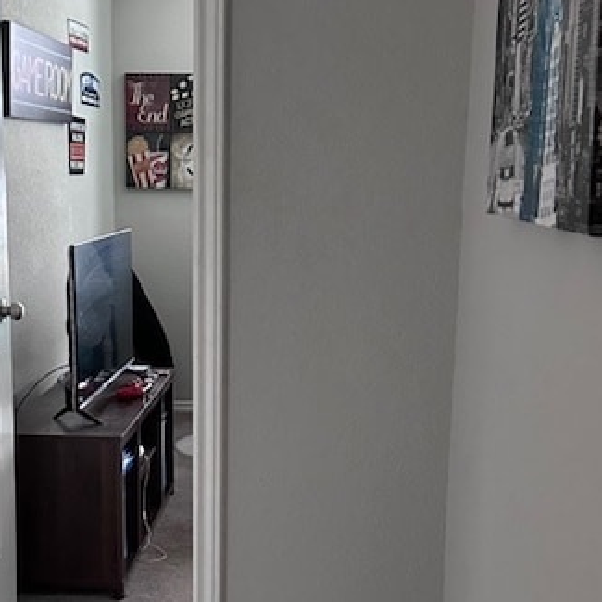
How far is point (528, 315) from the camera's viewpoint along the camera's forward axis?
1.42 meters

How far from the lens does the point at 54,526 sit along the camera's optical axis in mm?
3309

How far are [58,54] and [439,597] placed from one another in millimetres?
2789

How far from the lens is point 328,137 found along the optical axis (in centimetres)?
212

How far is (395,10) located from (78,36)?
298 cm

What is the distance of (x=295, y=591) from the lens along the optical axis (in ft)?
7.27

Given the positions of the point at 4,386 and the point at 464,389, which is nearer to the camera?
the point at 464,389

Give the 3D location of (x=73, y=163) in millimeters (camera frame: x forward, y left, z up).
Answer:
(4600, 970, 581)

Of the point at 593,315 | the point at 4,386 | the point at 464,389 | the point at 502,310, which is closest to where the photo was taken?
the point at 593,315

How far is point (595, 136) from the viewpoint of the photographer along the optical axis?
3.25ft

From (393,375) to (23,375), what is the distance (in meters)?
1.98

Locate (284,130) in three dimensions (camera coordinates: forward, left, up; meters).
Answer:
(2.12, 0.03, 0.33)

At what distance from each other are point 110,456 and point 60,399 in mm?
549

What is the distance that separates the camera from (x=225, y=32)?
6.85 ft

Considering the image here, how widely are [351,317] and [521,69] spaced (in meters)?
0.84

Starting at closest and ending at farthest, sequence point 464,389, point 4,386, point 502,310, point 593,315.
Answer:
1. point 593,315
2. point 502,310
3. point 464,389
4. point 4,386

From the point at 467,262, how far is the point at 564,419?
874 mm

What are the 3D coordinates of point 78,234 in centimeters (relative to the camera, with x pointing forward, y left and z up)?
(474, 98, 29)

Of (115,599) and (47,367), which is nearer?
(115,599)

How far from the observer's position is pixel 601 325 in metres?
1.07

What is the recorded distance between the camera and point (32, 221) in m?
3.92

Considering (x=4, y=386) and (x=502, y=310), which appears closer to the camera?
(x=502, y=310)

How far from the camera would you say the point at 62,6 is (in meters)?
4.47
